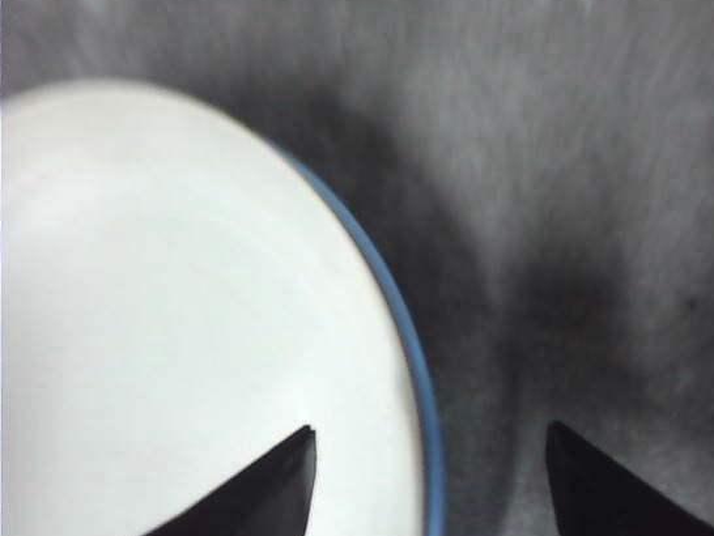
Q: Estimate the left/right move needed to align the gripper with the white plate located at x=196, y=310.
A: It's 7.2 centimetres to the left.
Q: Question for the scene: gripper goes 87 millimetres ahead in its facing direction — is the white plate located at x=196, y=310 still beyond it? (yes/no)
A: no
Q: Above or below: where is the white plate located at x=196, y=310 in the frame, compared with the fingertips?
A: The white plate located at x=196, y=310 appears above the fingertips in the frame.
